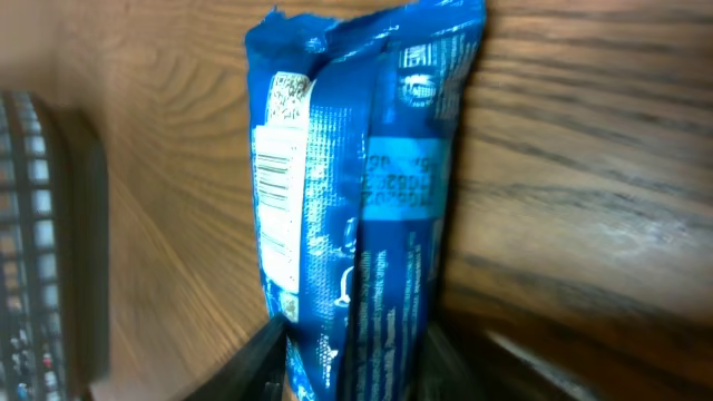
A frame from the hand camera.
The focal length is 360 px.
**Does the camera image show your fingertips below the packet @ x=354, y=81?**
Yes.

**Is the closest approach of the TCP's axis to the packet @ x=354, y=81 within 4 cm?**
No.

